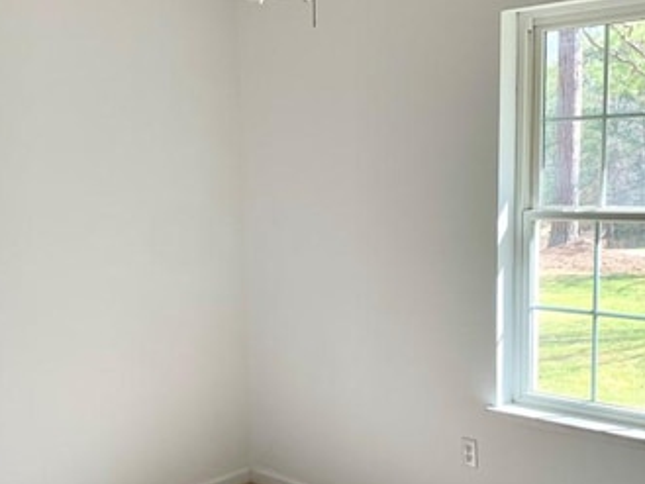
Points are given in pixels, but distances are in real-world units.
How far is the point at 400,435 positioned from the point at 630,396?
0.96 m

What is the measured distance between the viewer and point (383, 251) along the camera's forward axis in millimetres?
3731

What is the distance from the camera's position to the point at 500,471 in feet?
11.4

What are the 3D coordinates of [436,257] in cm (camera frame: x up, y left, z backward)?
(-6, -44, -357)

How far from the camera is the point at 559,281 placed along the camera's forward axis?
132 inches

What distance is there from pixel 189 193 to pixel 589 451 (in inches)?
77.2

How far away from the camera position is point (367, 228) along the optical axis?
3.78m

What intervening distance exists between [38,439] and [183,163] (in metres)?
1.32

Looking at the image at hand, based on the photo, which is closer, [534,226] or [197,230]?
[534,226]

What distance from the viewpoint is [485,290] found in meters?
3.44

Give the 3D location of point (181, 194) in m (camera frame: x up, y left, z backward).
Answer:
(0.20, 0.61, -3.99)

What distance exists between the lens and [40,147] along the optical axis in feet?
11.4

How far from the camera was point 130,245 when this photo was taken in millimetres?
3813

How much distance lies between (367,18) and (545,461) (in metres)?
1.81

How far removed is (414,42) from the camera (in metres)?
3.55

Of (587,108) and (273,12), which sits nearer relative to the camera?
(587,108)

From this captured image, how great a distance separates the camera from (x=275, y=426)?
424 centimetres

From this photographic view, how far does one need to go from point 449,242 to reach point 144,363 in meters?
1.40

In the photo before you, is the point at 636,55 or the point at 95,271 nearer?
the point at 636,55

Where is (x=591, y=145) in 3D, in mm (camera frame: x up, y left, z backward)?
(326, -921, -3252)

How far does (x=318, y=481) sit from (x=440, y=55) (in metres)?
1.91
